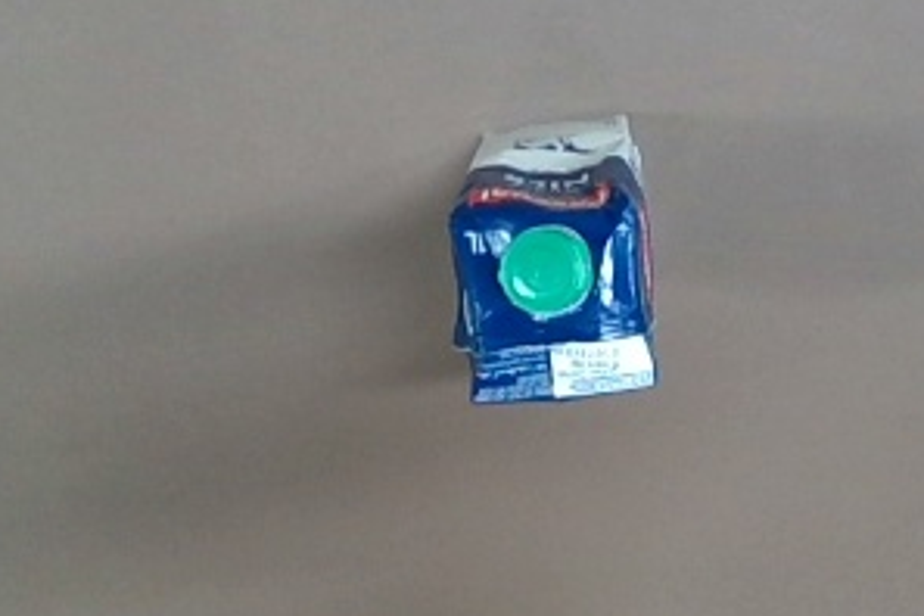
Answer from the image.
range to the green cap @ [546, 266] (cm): 43
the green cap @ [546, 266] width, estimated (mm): 33
